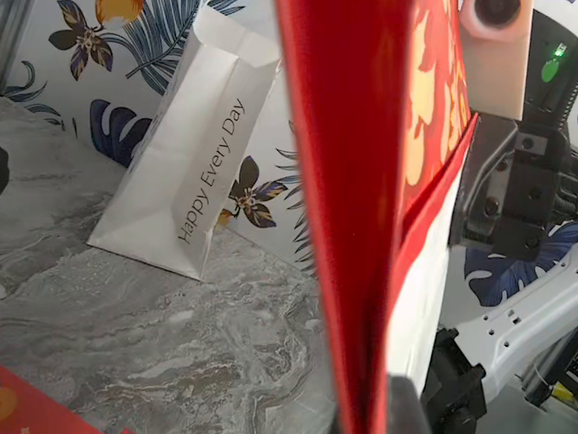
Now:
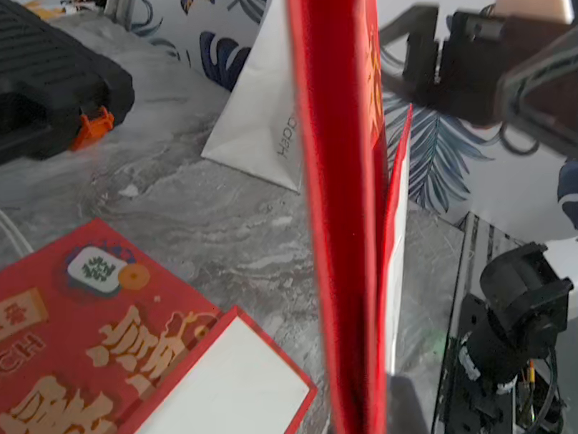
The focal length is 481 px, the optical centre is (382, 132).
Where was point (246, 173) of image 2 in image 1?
[141, 262]
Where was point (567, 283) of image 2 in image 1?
[479, 370]
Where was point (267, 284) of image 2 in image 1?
[164, 396]
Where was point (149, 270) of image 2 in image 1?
[16, 394]
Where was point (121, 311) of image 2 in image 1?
out of view
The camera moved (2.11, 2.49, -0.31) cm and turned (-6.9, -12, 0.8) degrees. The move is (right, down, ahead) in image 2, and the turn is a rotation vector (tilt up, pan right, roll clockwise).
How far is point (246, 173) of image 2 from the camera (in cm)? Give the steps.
In image 1: (141, 262)
Lens distortion: small, but non-square pixels can throw off triangulation
Depth by eye ≈ 66.4 cm
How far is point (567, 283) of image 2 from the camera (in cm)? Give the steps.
In image 1: (479, 370)
Lens distortion: small, but non-square pixels can throw off triangulation
Depth by eye ≈ 47.7 cm
